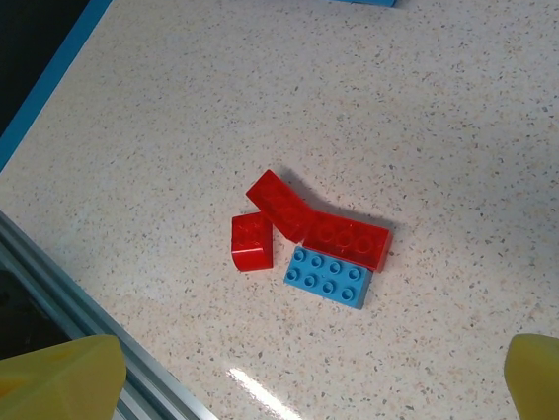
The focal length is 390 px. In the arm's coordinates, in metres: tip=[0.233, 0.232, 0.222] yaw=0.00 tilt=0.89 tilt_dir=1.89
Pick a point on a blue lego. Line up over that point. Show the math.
Blue lego: at (328, 277)
Spot straight below the gripper: (420, 356)
Gap right in the image: about -0.061 m
Gap up in the image: about 0.058 m
Image right, in the arm's axes = (cos(yaw), sin(yaw)) = (cos(0.00), sin(0.00)) = (1.000, 0.000)
Image up, in the arm's axes = (-sin(yaw), cos(yaw)) = (0.000, 1.000)
Move = gap right * image right + gap up * image up = -0.061 * (1.000, 0.000) + 0.058 * (0.000, 1.000) = (-0.061, 0.058) m
Goal = tip + move = (0.233, 0.232) + (-0.061, 0.058) = (0.172, 0.290) m
Length of the move = sqrt((-0.061)^2 + 0.058^2) = 0.084 m
Lined up already (within 0.02 m)? 0.084 >= 0.02, so no
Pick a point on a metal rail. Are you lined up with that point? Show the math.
Metal rail: at (80, 286)
Spot straight below the gripper: (420, 356)
Gap right in the image: about -0.358 m
Gap up in the image: about 0.075 m
Image right, in the arm's axes = (cos(yaw), sin(yaw)) = (cos(0.00), sin(0.00)) = (1.000, 0.000)
Image up, in the arm's axes = (-sin(yaw), cos(yaw)) = (0.000, 1.000)
Move = gap right * image right + gap up * image up = -0.358 * (1.000, 0.000) + 0.075 * (0.000, 1.000) = (-0.358, 0.075) m
Goal = tip + move = (0.233, 0.232) + (-0.358, 0.075) = (-0.125, 0.307) m
Length of the move = sqrt((-0.358)^2 + 0.075^2) = 0.366 m
Lined up (within 0.02 m)? 0.366 >= 0.02, so no
